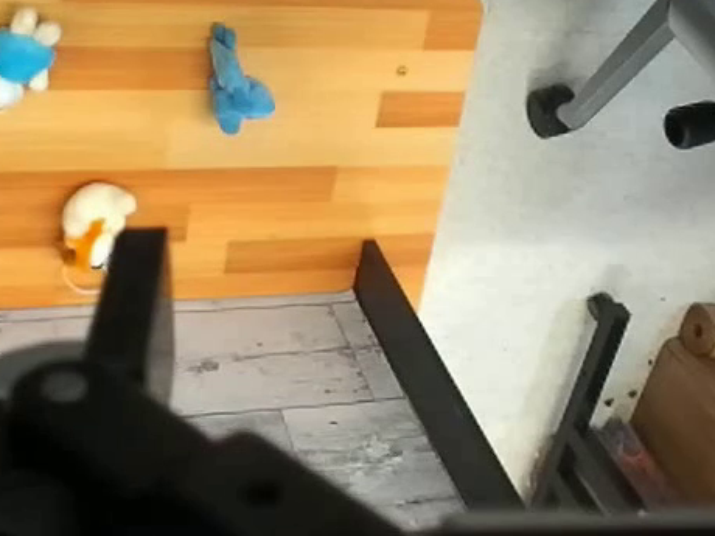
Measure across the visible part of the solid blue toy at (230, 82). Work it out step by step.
Real size ≈ 5.8 cm
Edge pixels: (210, 43), (250, 118)
Size in pixels = √((250 − 210)² + (118 − 43)²) = 85 px
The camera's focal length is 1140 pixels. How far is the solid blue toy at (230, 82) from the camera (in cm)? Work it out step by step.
Distance from the camera = focal length × real size ÷ size in pixels = 1140 × 5.8 ÷ 85 = 77.8 cm
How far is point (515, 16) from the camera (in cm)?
144.5
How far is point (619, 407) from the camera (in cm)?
183.4
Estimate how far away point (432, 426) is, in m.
0.724
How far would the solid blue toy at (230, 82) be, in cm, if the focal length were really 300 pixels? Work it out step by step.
Distance from the camera = focal length × real size ÷ size in pixels = 300 × 5.8 ÷ 85 = 20.5 cm
